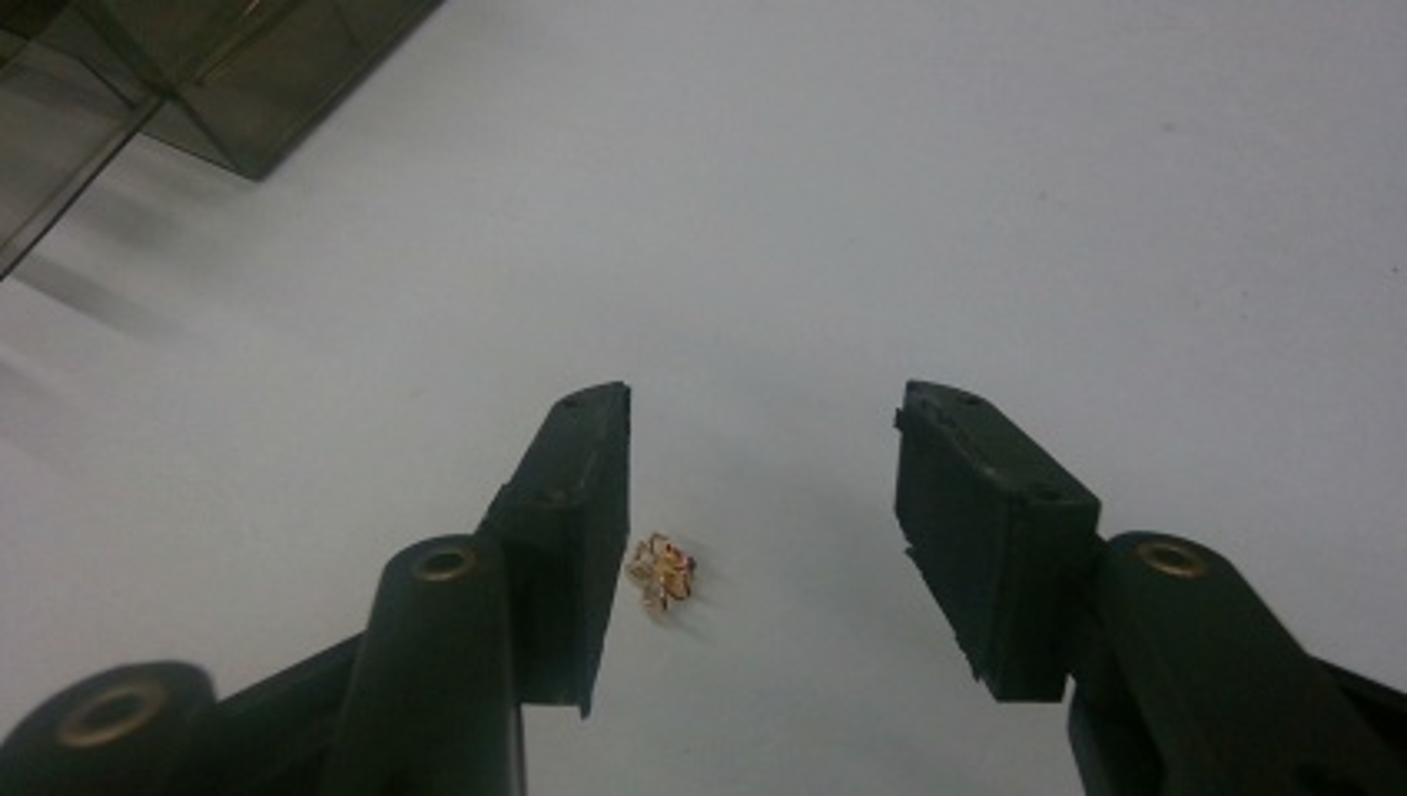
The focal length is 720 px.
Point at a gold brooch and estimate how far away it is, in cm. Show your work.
Position in the image: (662, 568)
Edge pixels: (642, 591), (682, 551)
Size in pixels = sqrt((682 - 642)^2 + (591 - 551)^2) = 57 px
Physical size: about 1.3 cm
Depth = focal length * physical size / size in pixels = 720 * 1.3 / 57 = 16.4 cm
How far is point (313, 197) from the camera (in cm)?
23.4
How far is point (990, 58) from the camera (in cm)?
24.3
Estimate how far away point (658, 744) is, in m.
0.153
